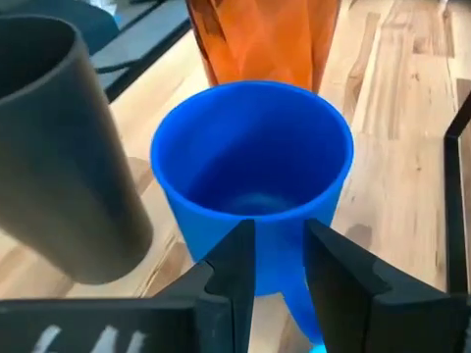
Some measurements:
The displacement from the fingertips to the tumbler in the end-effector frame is 0.4 cm left, 6.4 cm up and 8.0 cm forward.
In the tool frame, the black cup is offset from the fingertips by 8.8 cm left, 2.7 cm up and 1.1 cm forward.
